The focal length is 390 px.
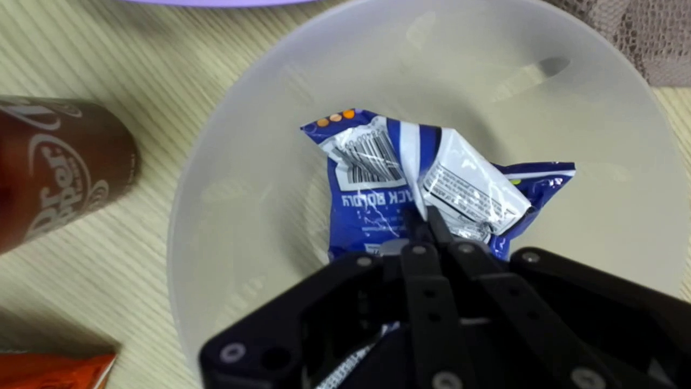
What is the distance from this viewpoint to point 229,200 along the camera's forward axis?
6.32 inches

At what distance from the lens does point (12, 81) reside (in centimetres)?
19.8

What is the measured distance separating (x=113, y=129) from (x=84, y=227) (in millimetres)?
64

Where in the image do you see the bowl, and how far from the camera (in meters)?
(216, 215), 0.153 meters

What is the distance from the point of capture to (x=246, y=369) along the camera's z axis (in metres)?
0.08

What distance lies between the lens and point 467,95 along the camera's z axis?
212 mm

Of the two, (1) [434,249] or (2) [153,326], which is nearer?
(1) [434,249]

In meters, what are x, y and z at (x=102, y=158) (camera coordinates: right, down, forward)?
(-0.107, -0.014, 0.170)

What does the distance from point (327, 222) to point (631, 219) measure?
0.498 ft

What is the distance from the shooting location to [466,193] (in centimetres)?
16.3

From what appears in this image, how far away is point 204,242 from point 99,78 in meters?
0.12

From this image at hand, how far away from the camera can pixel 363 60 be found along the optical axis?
0.549 feet

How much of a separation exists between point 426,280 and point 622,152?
12.6cm

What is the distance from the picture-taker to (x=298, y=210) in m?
0.23

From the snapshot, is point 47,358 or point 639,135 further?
point 47,358

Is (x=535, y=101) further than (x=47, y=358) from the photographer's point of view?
No

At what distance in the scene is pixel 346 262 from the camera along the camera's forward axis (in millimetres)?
118

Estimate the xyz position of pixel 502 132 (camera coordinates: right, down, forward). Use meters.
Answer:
(0.084, -0.032, 0.215)
